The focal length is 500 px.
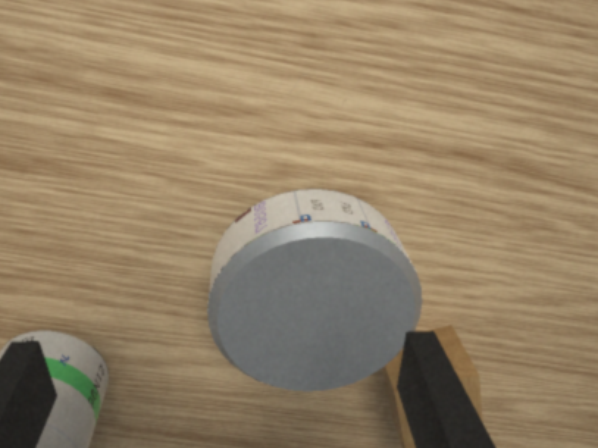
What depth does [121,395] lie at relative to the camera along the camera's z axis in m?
0.26

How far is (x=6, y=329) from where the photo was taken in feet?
0.74

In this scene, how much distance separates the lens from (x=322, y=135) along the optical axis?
0.20m

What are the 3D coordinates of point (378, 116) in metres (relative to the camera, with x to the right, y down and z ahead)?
(0.030, -0.041, 0.194)

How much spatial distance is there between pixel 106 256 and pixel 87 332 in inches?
1.81

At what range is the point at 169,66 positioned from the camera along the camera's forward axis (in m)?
0.18

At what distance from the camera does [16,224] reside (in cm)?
20.0

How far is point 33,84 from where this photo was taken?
0.17m

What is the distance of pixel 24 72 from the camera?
17.1 centimetres

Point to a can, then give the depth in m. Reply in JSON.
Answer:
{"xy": [312, 291], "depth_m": 0.188}

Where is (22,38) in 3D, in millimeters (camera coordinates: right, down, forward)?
(-97, -65, 165)

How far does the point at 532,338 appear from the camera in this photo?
26.0 cm

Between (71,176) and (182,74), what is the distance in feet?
0.20
